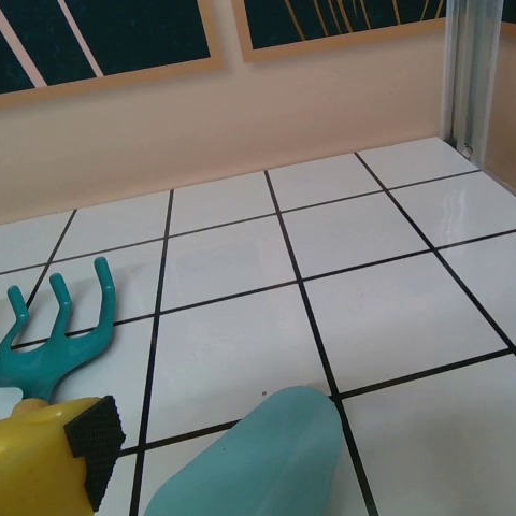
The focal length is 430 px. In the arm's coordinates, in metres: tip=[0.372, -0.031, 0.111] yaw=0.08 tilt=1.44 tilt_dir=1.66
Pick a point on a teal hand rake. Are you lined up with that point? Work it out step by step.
Teal hand rake: at (36, 371)
Spot straight below the gripper: below the picture
Error right in the picture ~ -0.180 m
Error up in the picture ~ 0.113 m
Picture right, in the arm's axes = (cos(yaw), sin(yaw)) = (cos(0.08), sin(0.08)) = (0.997, 0.080)
Picture up, in the arm's axes = (-sin(yaw), cos(yaw)) = (-0.080, 0.997)
Move = error right * picture right + error up * picture up = -0.180 * (0.997, 0.080) + 0.113 * (-0.080, 0.997) = (-0.188, 0.098) m
Target = tip + move = (0.372, -0.031) + (-0.188, 0.098) = (0.184, 0.067) m
Length of the move = sqrt((-0.188)**2 + 0.098**2) = 0.212 m
Lined up (within 0.02 m)? 0.212 >= 0.02, so no
